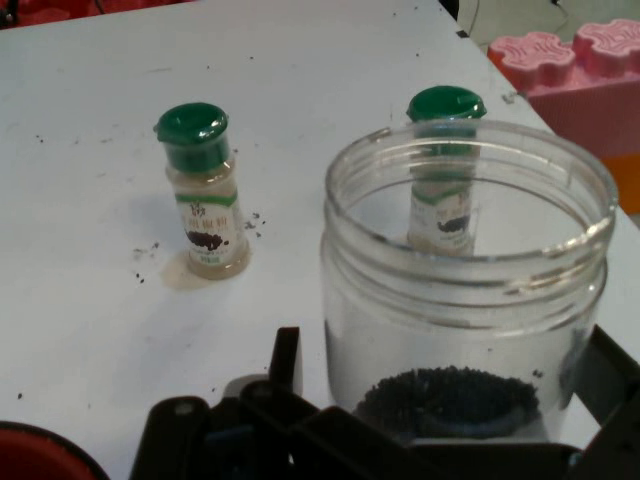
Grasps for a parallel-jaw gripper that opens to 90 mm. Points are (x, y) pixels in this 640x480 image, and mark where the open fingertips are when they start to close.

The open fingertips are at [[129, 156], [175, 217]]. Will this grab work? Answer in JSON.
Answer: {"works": false, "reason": "slips"}

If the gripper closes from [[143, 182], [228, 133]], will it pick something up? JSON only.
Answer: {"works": true}

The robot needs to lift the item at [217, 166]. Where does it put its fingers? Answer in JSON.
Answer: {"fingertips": [[164, 158], [238, 172]]}

